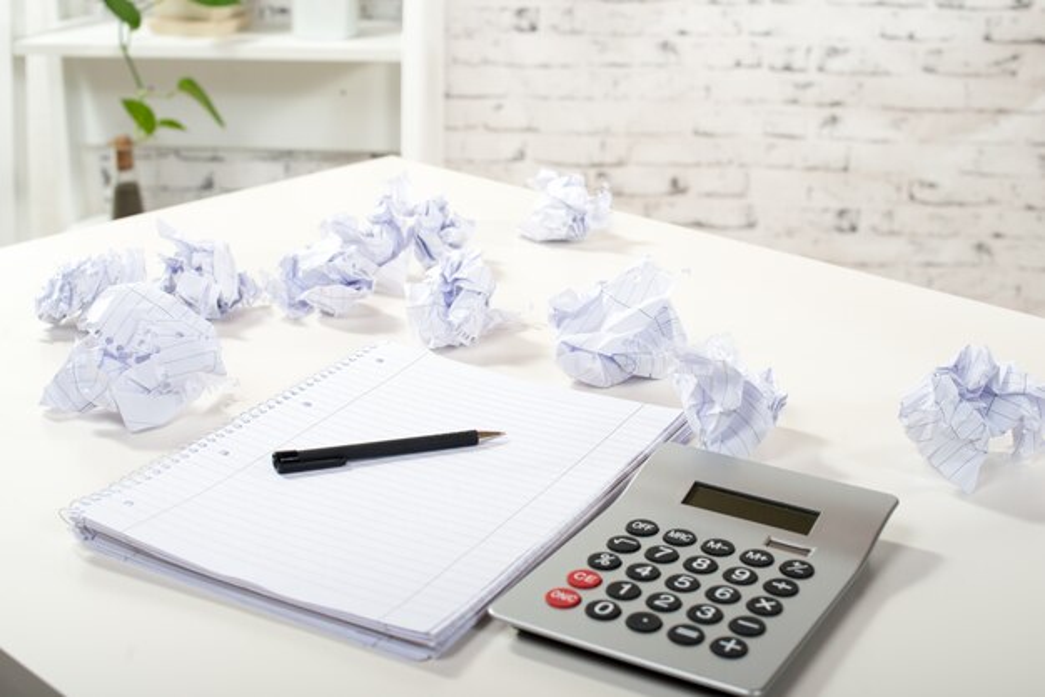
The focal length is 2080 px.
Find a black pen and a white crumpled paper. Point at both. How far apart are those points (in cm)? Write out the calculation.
Black pen: pixel (374, 451), depth: about 131.1 cm
White crumpled paper: pixel (137, 359), depth: about 138.7 cm
Difference across the image: about 17.3 cm
Depth difference = 138.7 - 131.1 = 7.6 cm
Total distance = sqrt(difference across the image^2 + depth difference^2) = sqrt(17.3^2 + 7.6^2) = 18.9 cm
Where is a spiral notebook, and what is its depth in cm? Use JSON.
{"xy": [379, 509], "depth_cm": 125.1}
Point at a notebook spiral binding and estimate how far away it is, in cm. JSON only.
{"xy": [199, 444], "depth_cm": 133.3}
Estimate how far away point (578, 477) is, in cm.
129.3
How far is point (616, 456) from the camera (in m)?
1.322
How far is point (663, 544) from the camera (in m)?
1.203
